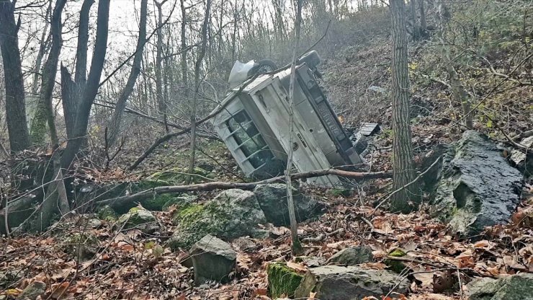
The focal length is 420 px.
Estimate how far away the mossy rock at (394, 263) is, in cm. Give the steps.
Endpoints: (398, 248), (398, 273)
True size ≈ 21.7 cm
Size in pixels = 273 - 248 = 25 px
Depth = focal length × true size / size in pixels = 420 × 21.7 / 25 = 364.6 cm
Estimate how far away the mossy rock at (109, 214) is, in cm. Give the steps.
Endpoints: (98, 216), (117, 216)
True size ≈ 34.7 cm
Size in pixels = 117 - 98 = 19 px
Depth = focal length × true size / size in pixels = 420 × 34.7 / 19 = 767.1 cm
